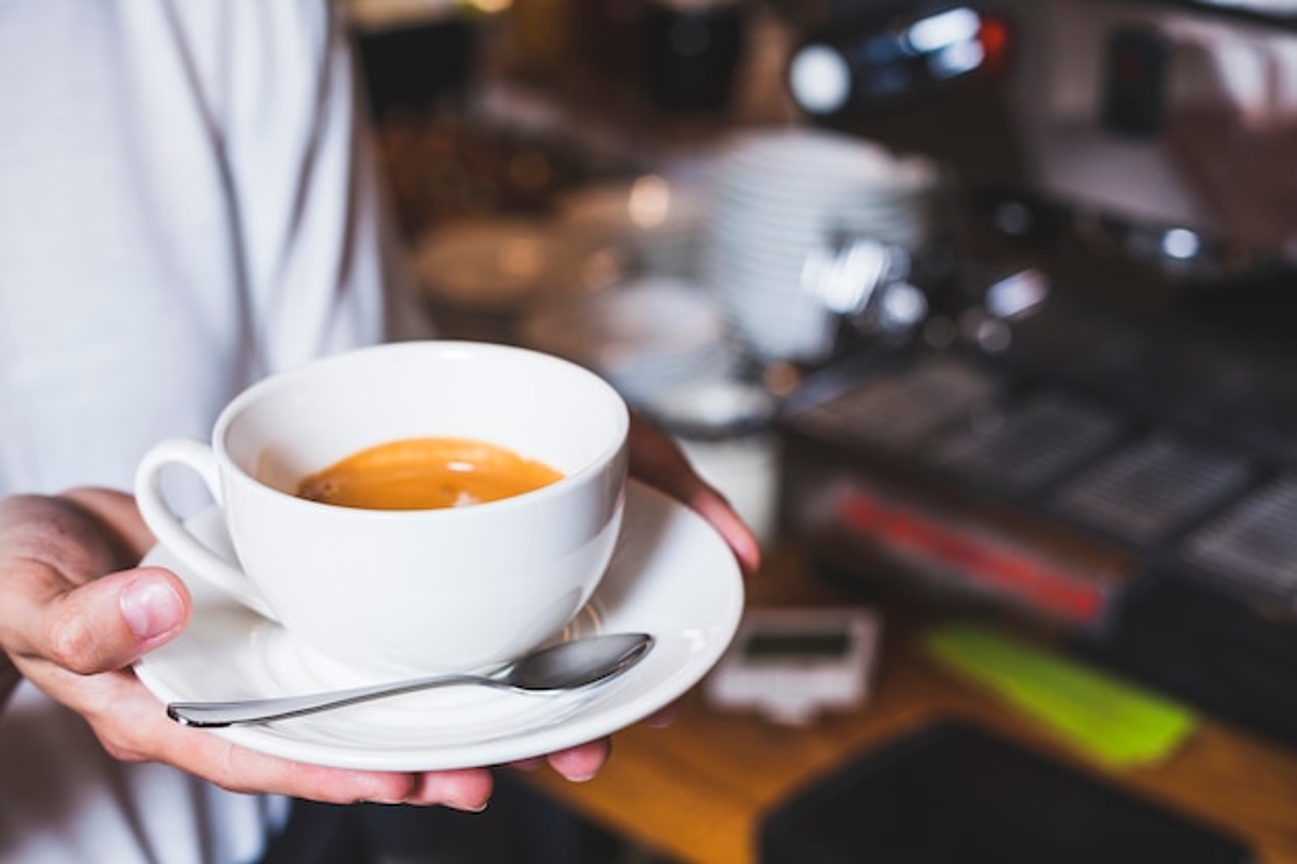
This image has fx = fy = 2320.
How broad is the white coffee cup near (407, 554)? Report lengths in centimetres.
about 8.3cm
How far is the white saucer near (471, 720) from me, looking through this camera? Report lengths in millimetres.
about 582mm
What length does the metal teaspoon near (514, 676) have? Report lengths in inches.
about 4.9in
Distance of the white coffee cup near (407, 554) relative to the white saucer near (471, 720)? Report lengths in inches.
about 1.9in
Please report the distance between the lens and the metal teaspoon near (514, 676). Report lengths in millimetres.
about 598mm
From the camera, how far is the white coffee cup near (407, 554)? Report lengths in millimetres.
about 562mm
